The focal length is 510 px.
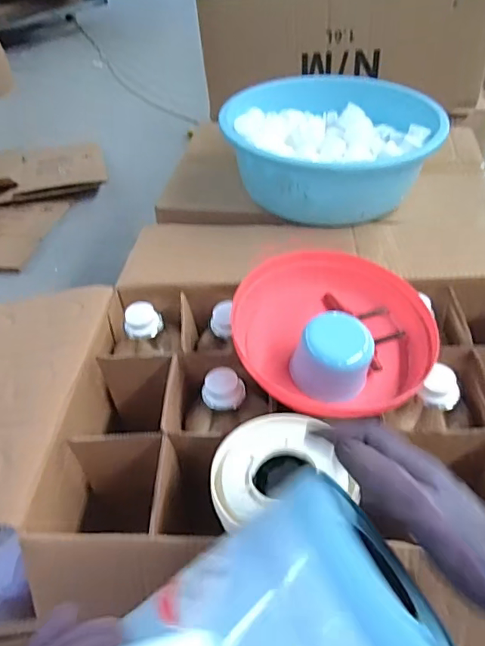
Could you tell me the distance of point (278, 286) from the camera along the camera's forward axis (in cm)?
63.9

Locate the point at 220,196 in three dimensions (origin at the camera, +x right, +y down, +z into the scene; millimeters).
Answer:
(-40, -227, 918)

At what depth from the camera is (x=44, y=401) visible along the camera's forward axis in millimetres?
591

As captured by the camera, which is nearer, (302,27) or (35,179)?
(302,27)

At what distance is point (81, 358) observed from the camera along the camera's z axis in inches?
24.89

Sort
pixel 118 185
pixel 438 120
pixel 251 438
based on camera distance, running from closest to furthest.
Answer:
pixel 251 438 → pixel 438 120 → pixel 118 185

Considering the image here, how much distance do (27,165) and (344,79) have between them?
1631 millimetres

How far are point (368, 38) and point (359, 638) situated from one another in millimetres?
1067

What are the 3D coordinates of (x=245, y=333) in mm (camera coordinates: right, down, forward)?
(4, 13, 601)

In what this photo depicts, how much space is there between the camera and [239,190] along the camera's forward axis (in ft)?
2.994

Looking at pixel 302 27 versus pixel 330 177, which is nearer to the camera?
pixel 330 177

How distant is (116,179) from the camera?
2025 millimetres

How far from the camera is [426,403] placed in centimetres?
57.2

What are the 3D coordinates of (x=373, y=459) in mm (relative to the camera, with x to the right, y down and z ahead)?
(75, 78, 291)

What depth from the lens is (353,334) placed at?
0.548m

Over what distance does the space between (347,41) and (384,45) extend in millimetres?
73

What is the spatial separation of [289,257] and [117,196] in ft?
4.677

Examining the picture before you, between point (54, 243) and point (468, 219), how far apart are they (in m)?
1.382

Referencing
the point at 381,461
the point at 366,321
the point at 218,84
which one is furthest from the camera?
the point at 218,84

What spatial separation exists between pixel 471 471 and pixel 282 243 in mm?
410

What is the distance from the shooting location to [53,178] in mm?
2030

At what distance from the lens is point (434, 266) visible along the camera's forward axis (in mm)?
717

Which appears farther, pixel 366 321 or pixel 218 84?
pixel 218 84
